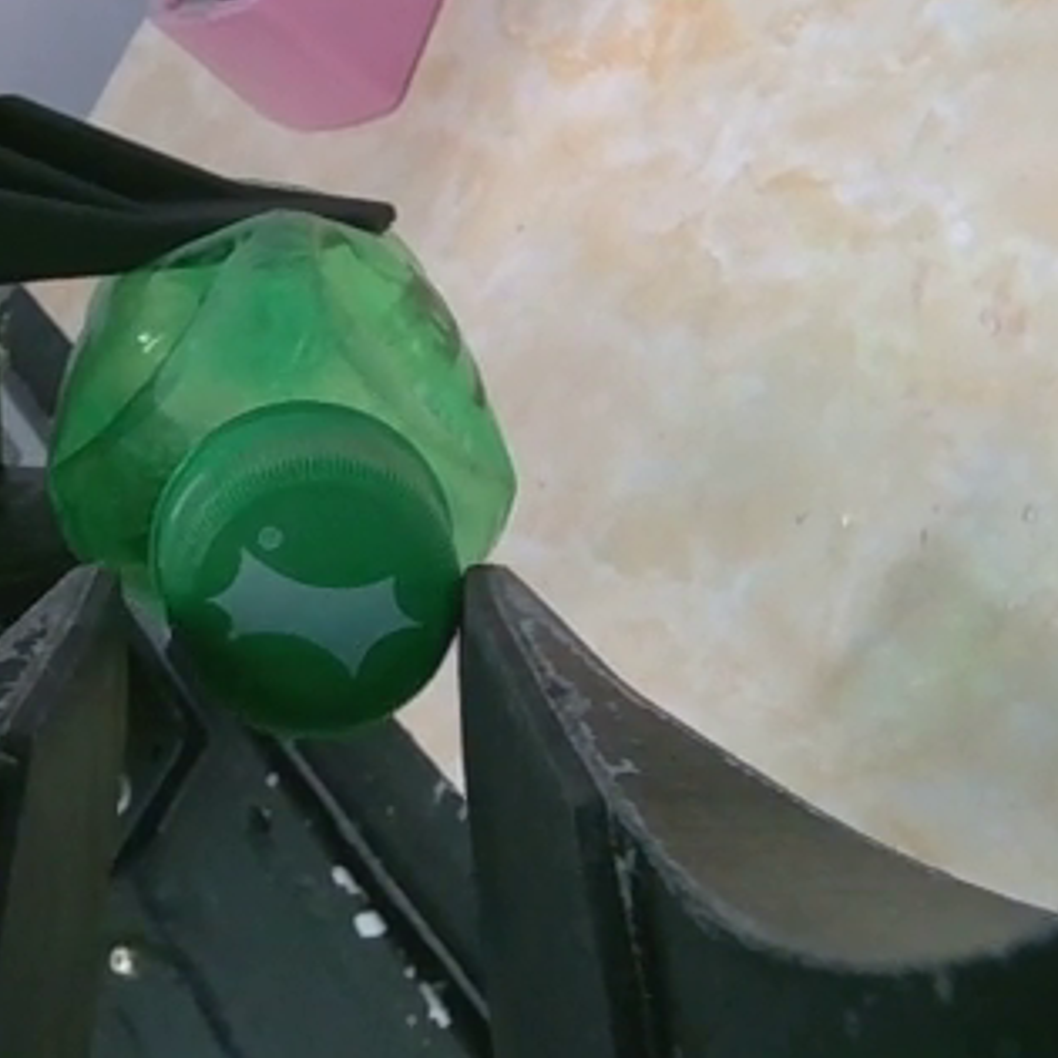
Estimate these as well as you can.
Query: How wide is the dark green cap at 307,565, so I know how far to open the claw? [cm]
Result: About 2.9cm across.
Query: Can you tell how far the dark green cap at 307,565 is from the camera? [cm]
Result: Somewhere near 14.0cm.
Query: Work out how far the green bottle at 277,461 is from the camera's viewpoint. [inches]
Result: The depth is 5.5in.
